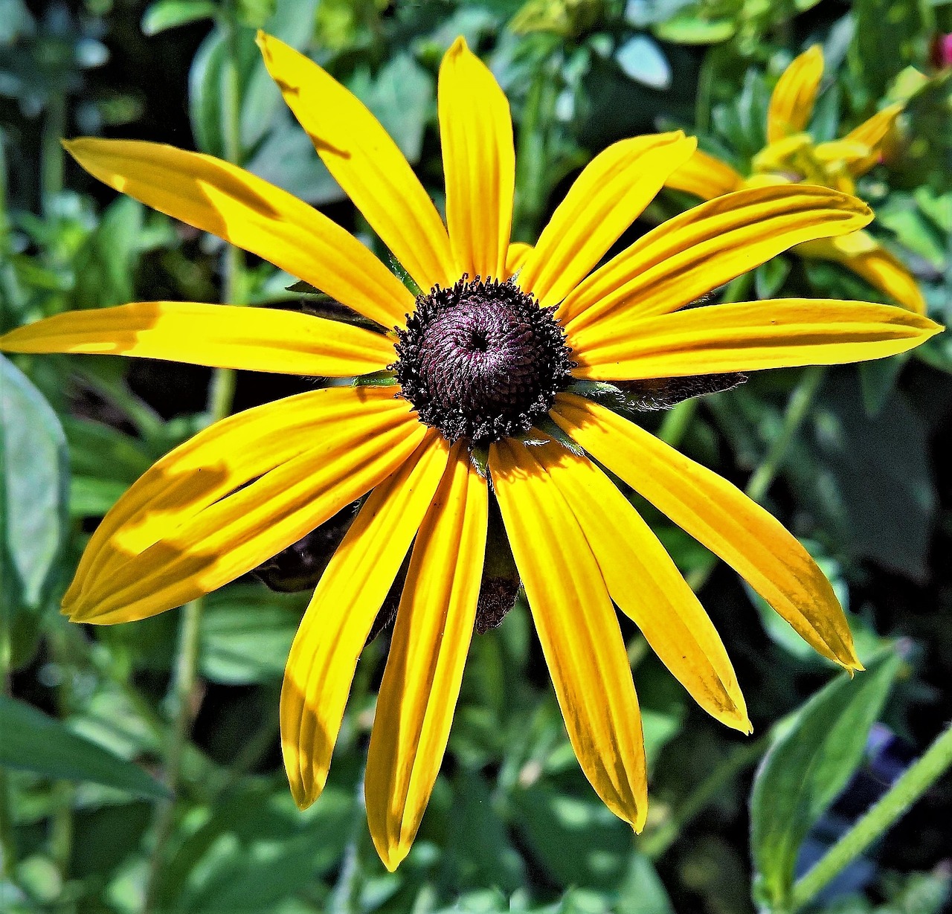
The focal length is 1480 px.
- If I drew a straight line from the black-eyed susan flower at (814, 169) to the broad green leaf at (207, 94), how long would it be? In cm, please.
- 8.1 cm
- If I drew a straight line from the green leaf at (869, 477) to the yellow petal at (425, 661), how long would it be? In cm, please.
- 8.9 cm
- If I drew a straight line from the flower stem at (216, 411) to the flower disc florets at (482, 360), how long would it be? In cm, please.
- 5.3 cm
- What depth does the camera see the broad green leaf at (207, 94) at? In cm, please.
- 19.6 cm
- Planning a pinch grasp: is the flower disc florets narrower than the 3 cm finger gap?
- Yes
